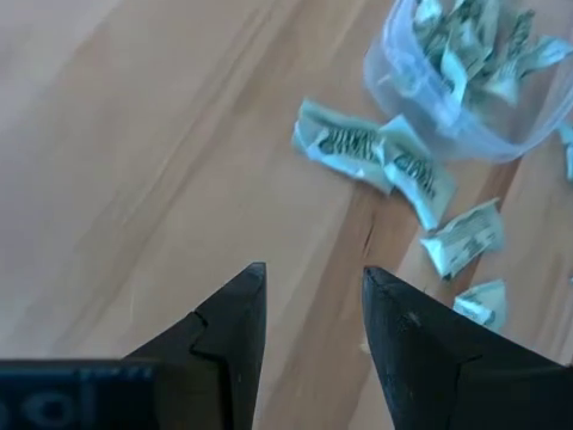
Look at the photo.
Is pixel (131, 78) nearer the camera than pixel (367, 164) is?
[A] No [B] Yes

[B]

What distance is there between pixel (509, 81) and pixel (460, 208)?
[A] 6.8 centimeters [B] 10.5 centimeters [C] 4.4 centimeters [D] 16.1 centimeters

[A]

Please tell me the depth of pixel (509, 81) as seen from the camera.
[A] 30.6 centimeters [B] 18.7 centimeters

[B]

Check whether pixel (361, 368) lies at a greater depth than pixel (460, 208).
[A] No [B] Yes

[A]

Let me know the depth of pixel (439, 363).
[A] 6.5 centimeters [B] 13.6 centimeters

[A]

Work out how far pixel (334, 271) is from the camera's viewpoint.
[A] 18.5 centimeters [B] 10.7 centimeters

[A]

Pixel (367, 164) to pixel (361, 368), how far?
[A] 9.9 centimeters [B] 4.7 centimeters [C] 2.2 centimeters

[A]

